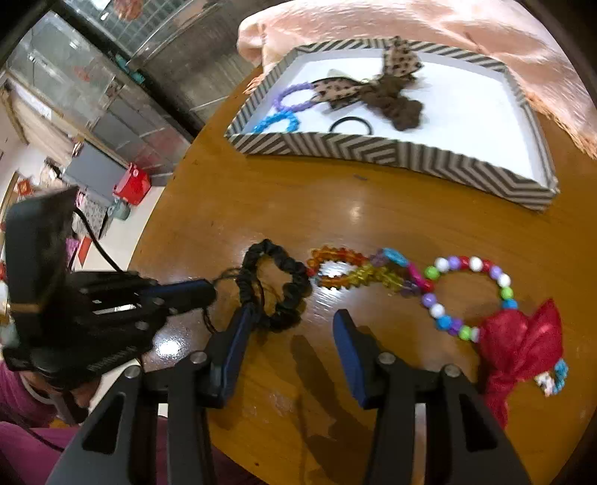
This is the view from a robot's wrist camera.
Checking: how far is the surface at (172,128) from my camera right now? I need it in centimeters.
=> 108.3 centimeters
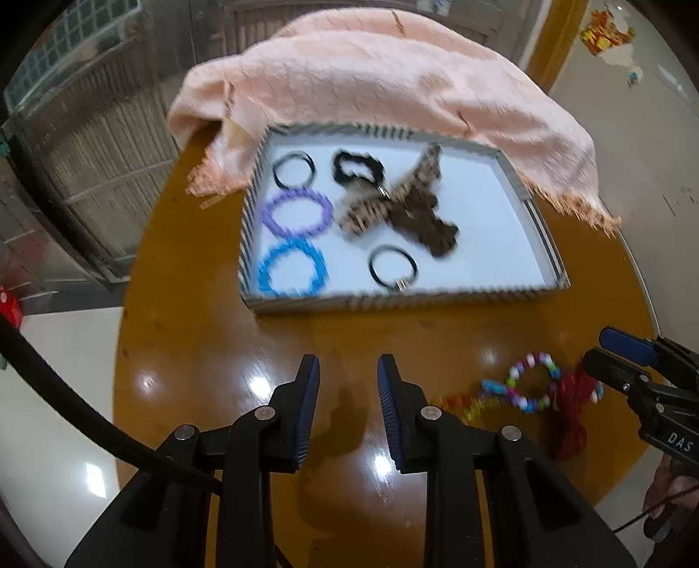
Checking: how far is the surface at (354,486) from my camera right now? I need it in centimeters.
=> 16.4 centimeters
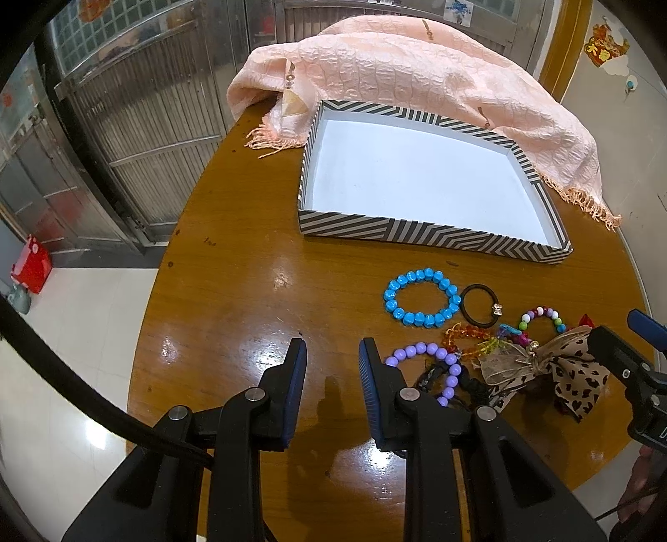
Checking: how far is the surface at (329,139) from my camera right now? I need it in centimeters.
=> 30.9 centimeters
